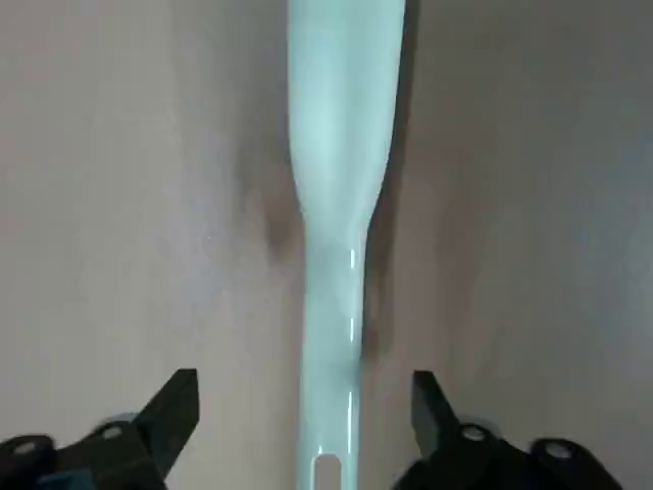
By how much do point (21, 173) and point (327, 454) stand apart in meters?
0.209

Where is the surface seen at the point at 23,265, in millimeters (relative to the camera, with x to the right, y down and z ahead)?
(-169, 8, 218)

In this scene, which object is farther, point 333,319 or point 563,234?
point 563,234

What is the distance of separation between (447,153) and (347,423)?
0.137 meters

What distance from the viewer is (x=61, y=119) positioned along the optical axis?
192mm

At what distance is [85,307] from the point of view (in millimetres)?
225

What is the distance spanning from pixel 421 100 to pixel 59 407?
281mm

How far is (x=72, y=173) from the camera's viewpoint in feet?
0.656

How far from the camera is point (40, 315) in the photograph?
0.748 feet

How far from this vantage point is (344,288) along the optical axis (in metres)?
0.173

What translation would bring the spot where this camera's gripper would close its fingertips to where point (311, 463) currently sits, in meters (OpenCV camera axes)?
(0.000, 0.054, 0.037)

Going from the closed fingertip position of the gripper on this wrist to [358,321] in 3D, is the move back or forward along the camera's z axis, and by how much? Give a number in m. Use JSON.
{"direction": "forward", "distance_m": 0.025}

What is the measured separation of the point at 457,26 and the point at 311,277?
127 millimetres

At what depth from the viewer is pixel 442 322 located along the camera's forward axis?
0.217 metres

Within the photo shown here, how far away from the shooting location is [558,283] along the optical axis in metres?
0.207

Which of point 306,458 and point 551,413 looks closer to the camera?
point 306,458

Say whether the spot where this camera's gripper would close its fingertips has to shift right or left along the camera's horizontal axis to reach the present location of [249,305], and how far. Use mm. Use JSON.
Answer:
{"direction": "left", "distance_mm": 35}

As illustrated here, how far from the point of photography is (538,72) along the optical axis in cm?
17.6

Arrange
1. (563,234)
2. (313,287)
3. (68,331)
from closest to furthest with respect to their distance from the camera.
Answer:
(313,287)
(563,234)
(68,331)

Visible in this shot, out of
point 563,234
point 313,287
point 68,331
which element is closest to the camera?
point 313,287

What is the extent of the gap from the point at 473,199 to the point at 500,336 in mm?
80

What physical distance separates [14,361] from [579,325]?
1.083 feet

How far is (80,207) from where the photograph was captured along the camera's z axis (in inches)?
8.10

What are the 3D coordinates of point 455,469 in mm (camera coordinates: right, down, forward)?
(26, 45, 81)

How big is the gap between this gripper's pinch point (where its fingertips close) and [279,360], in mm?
78

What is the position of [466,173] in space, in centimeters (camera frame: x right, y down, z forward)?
(6.7, -3.8, 19.1)

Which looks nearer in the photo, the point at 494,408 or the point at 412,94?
the point at 412,94
